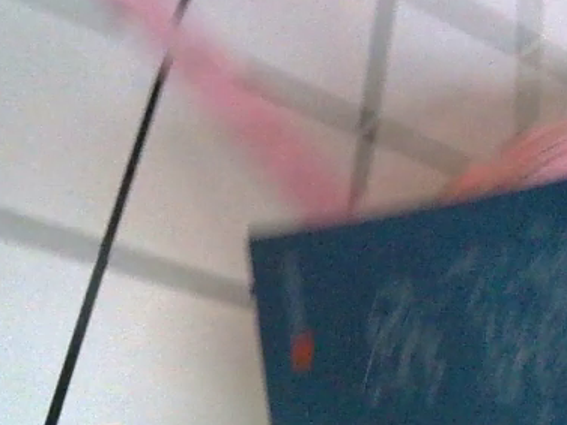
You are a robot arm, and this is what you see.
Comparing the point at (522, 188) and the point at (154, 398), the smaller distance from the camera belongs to the point at (522, 188).
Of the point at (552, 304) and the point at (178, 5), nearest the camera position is the point at (552, 304).
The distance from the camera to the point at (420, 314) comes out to 16.4 centimeters.
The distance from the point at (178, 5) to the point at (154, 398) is 16.7 centimeters.
